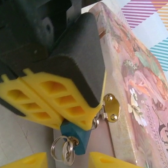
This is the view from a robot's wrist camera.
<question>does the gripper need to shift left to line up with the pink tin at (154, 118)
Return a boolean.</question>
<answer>False</answer>
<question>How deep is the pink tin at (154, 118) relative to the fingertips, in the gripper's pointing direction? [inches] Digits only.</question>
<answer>2.8</answer>
